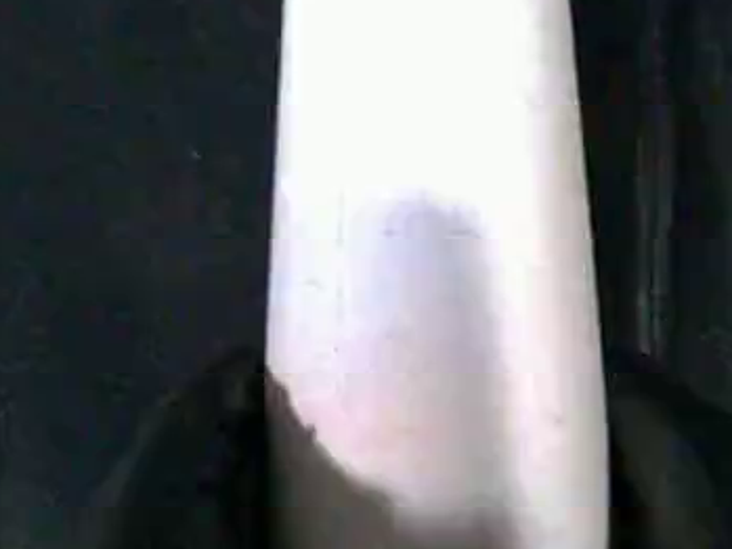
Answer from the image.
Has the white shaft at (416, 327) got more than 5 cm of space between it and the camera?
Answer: Yes.
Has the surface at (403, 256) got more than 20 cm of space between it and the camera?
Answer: No.
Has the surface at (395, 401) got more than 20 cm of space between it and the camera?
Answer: No.
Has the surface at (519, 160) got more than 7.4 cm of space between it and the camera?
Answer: Yes.
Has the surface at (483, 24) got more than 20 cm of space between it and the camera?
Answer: No.
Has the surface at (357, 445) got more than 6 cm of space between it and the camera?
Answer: Yes.
